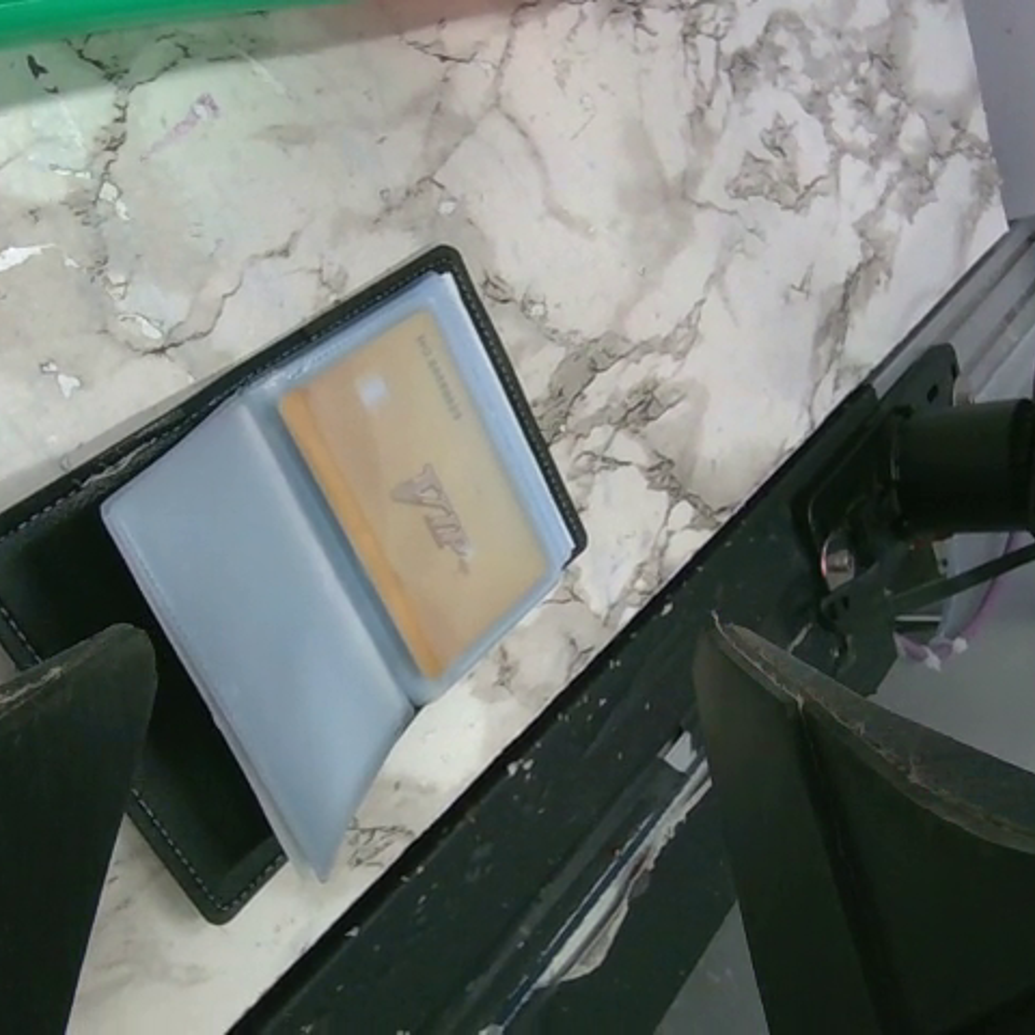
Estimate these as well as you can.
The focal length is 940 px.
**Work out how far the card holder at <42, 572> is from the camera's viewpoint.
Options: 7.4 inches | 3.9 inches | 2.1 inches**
7.4 inches

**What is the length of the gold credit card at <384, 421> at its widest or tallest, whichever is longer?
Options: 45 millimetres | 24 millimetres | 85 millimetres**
85 millimetres

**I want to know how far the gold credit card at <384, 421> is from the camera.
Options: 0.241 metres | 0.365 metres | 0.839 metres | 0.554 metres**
0.241 metres

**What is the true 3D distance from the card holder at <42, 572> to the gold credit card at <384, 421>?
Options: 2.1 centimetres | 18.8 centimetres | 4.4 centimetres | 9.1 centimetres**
9.1 centimetres

